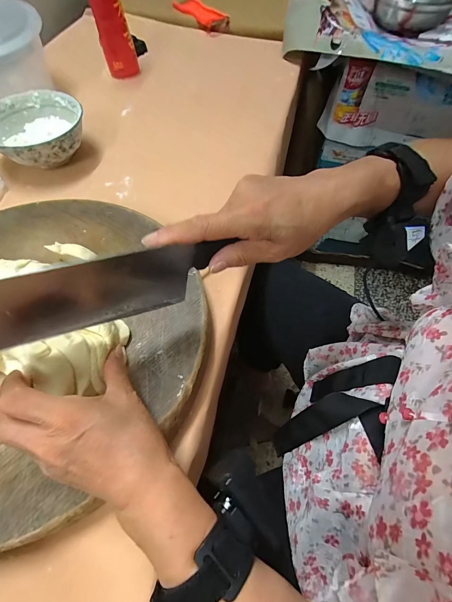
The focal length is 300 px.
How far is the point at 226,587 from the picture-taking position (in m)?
0.191

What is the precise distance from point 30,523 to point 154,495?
108mm

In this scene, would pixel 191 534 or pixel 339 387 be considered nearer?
pixel 191 534

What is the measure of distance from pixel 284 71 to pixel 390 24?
263mm

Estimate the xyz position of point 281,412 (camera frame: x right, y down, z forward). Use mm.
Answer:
(186, 367, 978)

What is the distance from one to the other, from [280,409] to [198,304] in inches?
30.51

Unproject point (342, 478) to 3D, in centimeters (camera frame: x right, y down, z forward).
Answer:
(11.1, 16.8, 27.7)

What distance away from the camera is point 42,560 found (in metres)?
0.261

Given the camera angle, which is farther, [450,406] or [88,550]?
[88,550]

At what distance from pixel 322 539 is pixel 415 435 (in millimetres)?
170

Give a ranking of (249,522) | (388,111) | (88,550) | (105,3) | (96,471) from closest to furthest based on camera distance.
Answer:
(96,471), (249,522), (88,550), (105,3), (388,111)

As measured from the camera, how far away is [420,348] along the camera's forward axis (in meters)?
0.240

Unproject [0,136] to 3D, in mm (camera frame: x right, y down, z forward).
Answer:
(-353, -260, 491)

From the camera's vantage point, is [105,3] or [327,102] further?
[327,102]

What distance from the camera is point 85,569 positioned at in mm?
253

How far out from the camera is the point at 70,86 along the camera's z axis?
0.655 m

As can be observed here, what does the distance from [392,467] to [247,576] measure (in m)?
0.123

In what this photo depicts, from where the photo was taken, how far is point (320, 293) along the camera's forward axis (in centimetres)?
55.6

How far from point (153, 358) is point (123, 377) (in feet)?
0.126

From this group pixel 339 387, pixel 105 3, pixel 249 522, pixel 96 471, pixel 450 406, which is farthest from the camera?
pixel 105 3

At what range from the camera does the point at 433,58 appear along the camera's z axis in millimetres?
559

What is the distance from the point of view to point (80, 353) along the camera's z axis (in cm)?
25.6

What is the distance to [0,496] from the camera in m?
0.246
